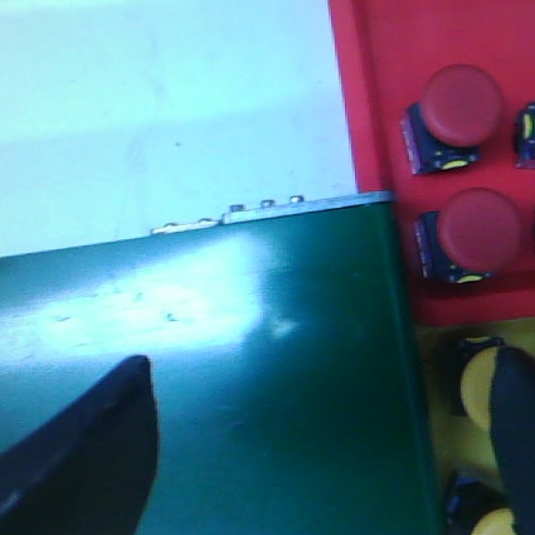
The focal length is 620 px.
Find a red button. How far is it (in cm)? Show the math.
Location: (463, 100)
Edges: (461, 64), (461, 146)
Size in pixels = 146 - 64 = 82 px
Real size ≈ 3.7 cm
Distance from the camera = focal length · real size / size in pixels = 620 · 3.7 / 82 = 28.0 cm
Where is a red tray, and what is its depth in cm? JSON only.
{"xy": [530, 11], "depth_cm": 36.7}
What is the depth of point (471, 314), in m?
0.314
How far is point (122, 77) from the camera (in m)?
0.357
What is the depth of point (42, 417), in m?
0.267
